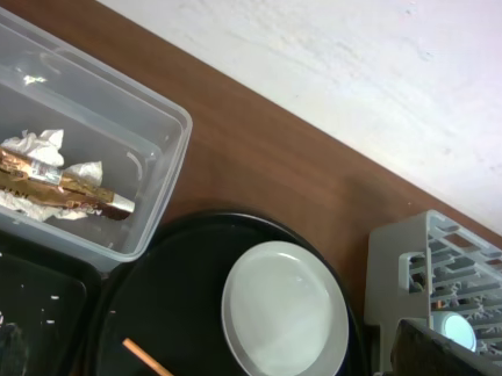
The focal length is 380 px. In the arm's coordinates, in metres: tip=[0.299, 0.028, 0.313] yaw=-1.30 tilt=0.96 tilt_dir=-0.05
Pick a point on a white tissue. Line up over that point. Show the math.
White tissue: at (38, 146)
Spot straight below the gripper: (72, 373)
Gap right in the image ≈ -0.072 m
Gap up in the image ≈ 0.209 m
Image right, in the arm's axes = (cos(yaw), sin(yaw)) = (cos(-1.30), sin(-1.30)) = (0.267, -0.964)
Image up, in the arm's axes = (-sin(yaw), cos(yaw)) = (0.964, 0.267)
Move = gap right × image right + gap up × image up = -0.072 × (0.267, -0.964) + 0.209 × (0.964, 0.267) = (0.182, 0.125) m
New position = tip + move = (0.299, 0.028) + (0.182, 0.125) = (0.481, 0.153) m
Length of the move = √(0.182² + 0.125²) = 0.221 m
Lined up to begin with (within 0.02 m)? 0.221 ≥ 0.02, so no
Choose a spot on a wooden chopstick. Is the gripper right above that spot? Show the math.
Wooden chopstick: at (136, 349)
Spot straight below the gripper: (72, 373)
Gap right in the image ≈ 0.062 m
Gap up in the image ≈ 0.024 m
Image right, in the arm's axes = (cos(yaw), sin(yaw)) = (cos(-1.30), sin(-1.30)) = (0.267, -0.964)
Image up, in the arm's axes = (-sin(yaw), cos(yaw)) = (0.964, 0.267)
Move = gap right × image right + gap up × image up = 0.062 × (0.267, -0.964) + 0.024 × (0.964, 0.267) = (0.040, -0.053) m
New position = tip + move = (0.299, 0.028) + (0.040, -0.053) = (0.339, -0.025) m
Length of the move = √(0.040² + (-0.053)²) = 0.066 m
Lined up (within 0.02 m)? 0.066 ≥ 0.02, so no
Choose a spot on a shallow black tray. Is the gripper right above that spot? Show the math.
Shallow black tray: at (159, 305)
Spot straight below the gripper: (72, 373)
Gap right in the image ≈ 0.084 m
Gap up in the image ≈ 0.073 m
Image right, in the arm's axes = (cos(yaw), sin(yaw)) = (cos(-1.30), sin(-1.30)) = (0.267, -0.964)
Image up, in the arm's axes = (-sin(yaw), cos(yaw)) = (0.964, 0.267)
Move = gap right × image right + gap up × image up = 0.084 × (0.267, -0.964) + 0.073 × (0.964, 0.267) = (0.093, -0.061) m
New position = tip + move = (0.299, 0.028) + (0.093, -0.061) = (0.392, -0.033) m
Length of the move = √(0.093² + (-0.061)²) = 0.111 m
Lined up (within 0.02 m)? 0.111 ≥ 0.02, so no
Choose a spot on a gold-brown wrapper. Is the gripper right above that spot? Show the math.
Gold-brown wrapper: at (18, 174)
Spot straight below the gripper: (72, 373)
Gap right in the image ≈ -0.085 m
Gap up in the image ≈ 0.174 m
Image right, in the arm's axes = (cos(yaw), sin(yaw)) = (cos(-1.30), sin(-1.30)) = (0.267, -0.964)
Image up, in the arm's axes = (-sin(yaw), cos(yaw)) = (0.964, 0.267)
Move = gap right × image right + gap up × image up = -0.085 × (0.267, -0.964) + 0.174 × (0.964, 0.267) = (0.145, 0.128) m
New position = tip + move = (0.299, 0.028) + (0.145, 0.128) = (0.444, 0.156) m
Length of the move = √(0.145² + 0.128²) = 0.193 m
Lined up (within 0.02 m)? 0.193 ≥ 0.02, so no
